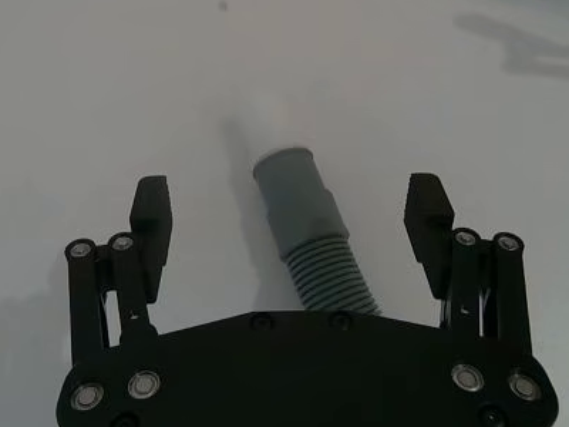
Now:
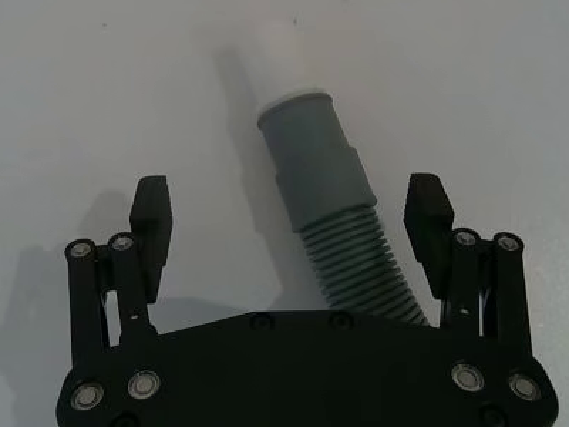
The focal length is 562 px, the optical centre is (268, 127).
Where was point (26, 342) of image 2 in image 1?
[56, 352]
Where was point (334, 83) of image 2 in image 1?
[315, 145]
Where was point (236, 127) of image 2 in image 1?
[235, 180]
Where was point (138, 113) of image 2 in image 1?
[156, 168]
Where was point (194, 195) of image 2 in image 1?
[199, 234]
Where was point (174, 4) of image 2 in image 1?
[186, 86]
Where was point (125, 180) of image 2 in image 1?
hidden
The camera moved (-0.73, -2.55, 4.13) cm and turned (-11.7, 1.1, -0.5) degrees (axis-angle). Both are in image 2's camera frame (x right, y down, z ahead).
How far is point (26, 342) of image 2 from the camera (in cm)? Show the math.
In image 1: (56, 352)
Lens distortion: small
With the camera's turn undone = (56, 352) rotated by (11.7, -1.1, 0.5) degrees = (55, 227)
Disparity in y = 227 − 342 = -115 px
Pixels from centre = 227 − 127 = 100 px
Depth = (focal length × move down − pixels from centre × move ahead) / disparity = (562 × (-2.55) − 100 × 4.13) / (-115) = (-1433.1 − 413) / (-115) = -1846.1 / (-115) = 16.1 cm
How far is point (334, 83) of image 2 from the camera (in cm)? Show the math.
In image 1: (315, 145)
Lens distortion: small
With the camera's turn undone = (315, 145) rotated by (11.7, -1.1, 0.5) degrees = (305, 30)
Disparity in y = 30 − 83 = -53 px
Pixels from centre = 30 − 127 = -97 px
Depth = (focal length × move down − pixels from centre × move ahead) / disparity = (562 × (-2.55) − (-97) × 4.13) / (-53) = (-1433.1 − (-400.61)) / (-53) = -1032.49 / (-53) = 19.5 cm
